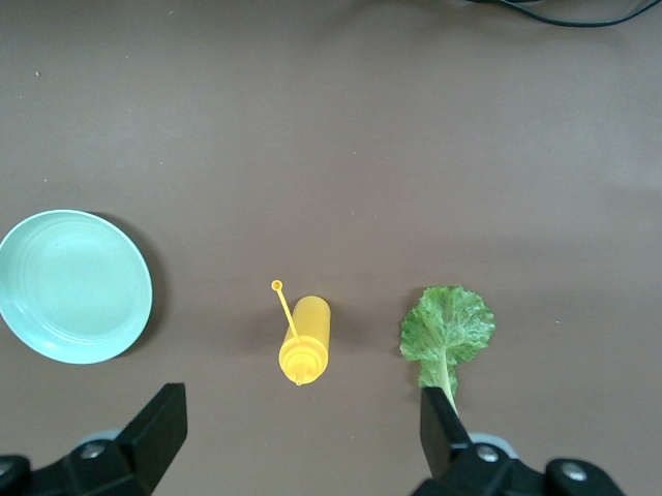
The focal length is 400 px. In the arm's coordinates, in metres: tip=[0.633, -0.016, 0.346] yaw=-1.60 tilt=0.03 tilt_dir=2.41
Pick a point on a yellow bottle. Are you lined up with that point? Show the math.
Yellow bottle: pixel (304, 350)
Going straight down, the gripper lands at: (328, 258)
Gap right in the picture ~ -0.019 m
Gap up in the picture ~ -0.063 m
Picture right, in the arm's axes = (cos(yaw), sin(yaw)) = (cos(-1.60), sin(-1.60)) = (-0.029, -1.000)
Picture up, in the arm's axes = (-sin(yaw), cos(yaw)) = (1.000, -0.029)
Move = gap right * picture right + gap up * picture up = -0.019 * (-0.029, -1.000) + (-0.063) * (1.000, -0.029) = (-0.062, 0.021) m
New position = tip + move = (0.633, -0.016) + (-0.062, 0.021) = (0.571, 0.005) m
Distance to move = sqrt((-0.062)**2 + 0.021**2) = 0.065 m
Lined up (within 0.02 m)? 0.065 >= 0.02, so no
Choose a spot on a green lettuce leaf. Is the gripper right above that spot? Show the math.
Green lettuce leaf: pixel (449, 326)
Going straight down, the gripper lands at: (328, 258)
Gap right in the picture ~ 0.152 m
Gap up in the picture ~ -0.086 m
Picture right, in the arm's axes = (cos(yaw), sin(yaw)) = (cos(-1.60), sin(-1.60)) = (-0.029, -1.000)
Picture up, in the arm's axes = (-sin(yaw), cos(yaw)) = (1.000, -0.029)
Move = gap right * picture right + gap up * picture up = 0.152 * (-0.029, -1.000) + (-0.086) * (1.000, -0.029) = (-0.090, -0.150) m
New position = tip + move = (0.633, -0.016) + (-0.090, -0.150) = (0.543, -0.166) m
Distance to move = sqrt((-0.090)**2 + (-0.150)**2) = 0.175 m
Lined up (within 0.02 m)? 0.175 >= 0.02, so no
